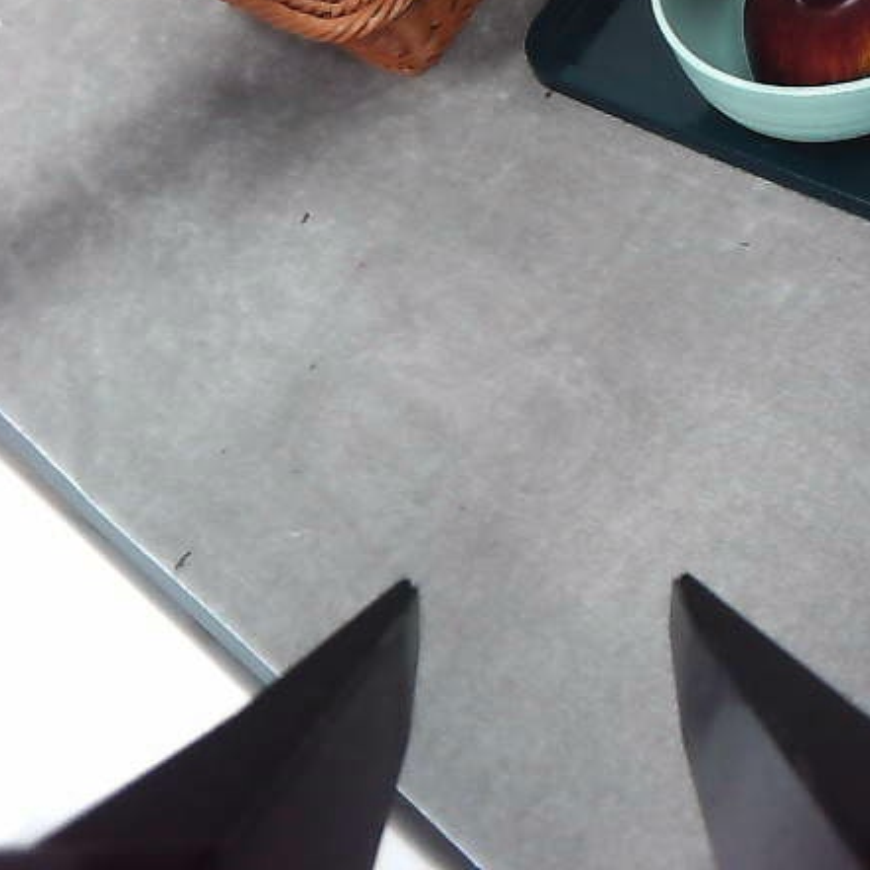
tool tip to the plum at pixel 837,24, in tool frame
It needs 0.097m right, 0.079m up and 0.212m forward.
